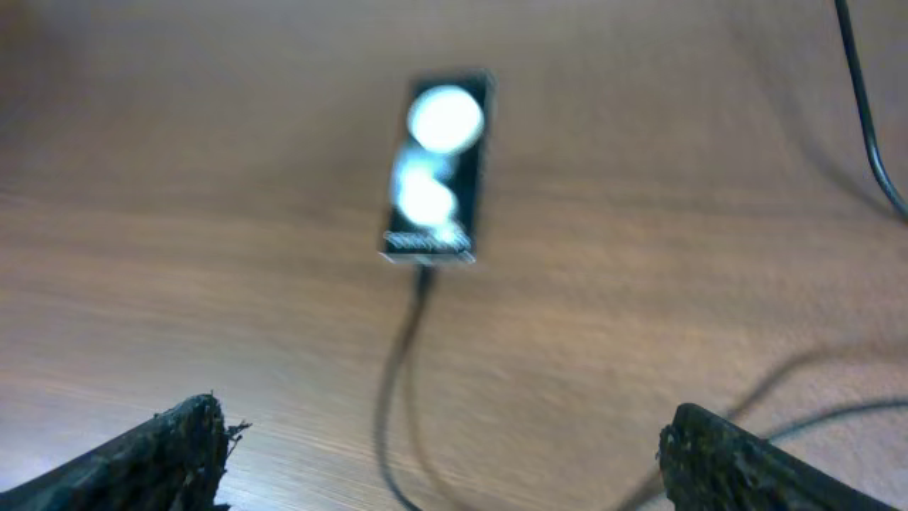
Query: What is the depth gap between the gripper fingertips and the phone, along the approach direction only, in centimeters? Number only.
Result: 27.9
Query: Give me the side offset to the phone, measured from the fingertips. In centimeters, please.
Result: left: 1.3
